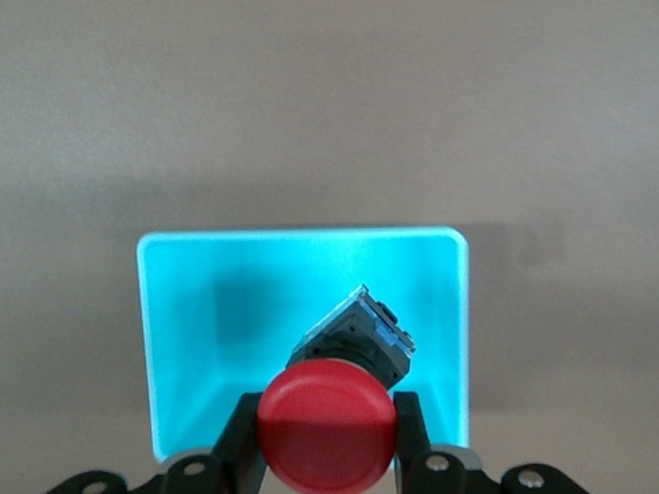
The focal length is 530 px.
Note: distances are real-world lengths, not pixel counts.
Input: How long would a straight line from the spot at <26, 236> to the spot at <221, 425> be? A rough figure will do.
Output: Approximately 0.16 m
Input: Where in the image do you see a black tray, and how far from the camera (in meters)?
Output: I can't find the black tray in this picture.
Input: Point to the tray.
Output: <195, 314>
